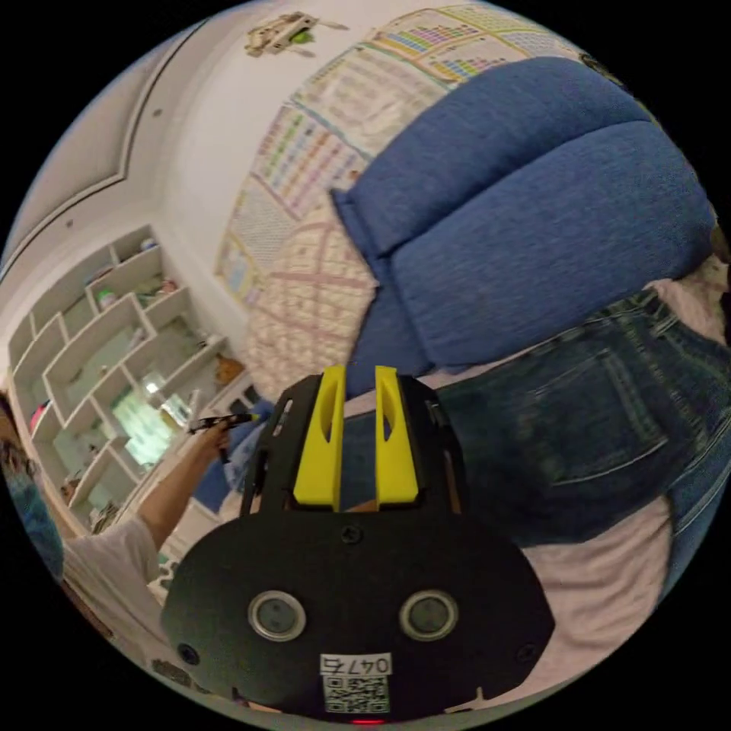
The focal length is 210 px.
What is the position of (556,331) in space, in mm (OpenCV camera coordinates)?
(437, -89, 379)

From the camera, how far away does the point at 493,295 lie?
426mm

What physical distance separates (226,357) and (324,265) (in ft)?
6.832

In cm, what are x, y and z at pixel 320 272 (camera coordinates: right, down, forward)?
(-17.7, -35.9, 73.6)

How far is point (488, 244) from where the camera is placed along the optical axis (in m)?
0.395

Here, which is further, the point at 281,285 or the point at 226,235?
the point at 226,235

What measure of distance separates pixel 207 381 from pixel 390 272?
8.681 ft

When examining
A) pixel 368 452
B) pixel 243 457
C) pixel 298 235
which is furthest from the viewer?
pixel 243 457

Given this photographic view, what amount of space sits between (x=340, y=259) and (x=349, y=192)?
1.034 ft

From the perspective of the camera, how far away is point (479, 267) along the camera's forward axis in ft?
1.394

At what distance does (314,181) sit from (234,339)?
1845 millimetres

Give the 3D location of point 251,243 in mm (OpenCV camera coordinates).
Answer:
(-934, -1017, 1399)

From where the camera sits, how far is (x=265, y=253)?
1.410m

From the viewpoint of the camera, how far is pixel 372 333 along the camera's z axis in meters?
0.733

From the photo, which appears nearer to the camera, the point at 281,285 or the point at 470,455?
the point at 470,455

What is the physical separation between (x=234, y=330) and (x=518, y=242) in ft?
8.264

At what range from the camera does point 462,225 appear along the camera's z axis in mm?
431

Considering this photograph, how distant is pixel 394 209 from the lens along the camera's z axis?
54.0 centimetres

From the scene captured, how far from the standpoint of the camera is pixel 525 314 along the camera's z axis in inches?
15.68

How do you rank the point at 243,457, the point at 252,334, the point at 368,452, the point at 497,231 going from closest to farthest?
the point at 497,231 < the point at 368,452 < the point at 243,457 < the point at 252,334

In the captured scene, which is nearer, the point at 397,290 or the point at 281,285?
the point at 397,290

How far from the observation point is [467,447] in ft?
1.308

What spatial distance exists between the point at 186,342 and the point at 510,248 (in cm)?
341.7
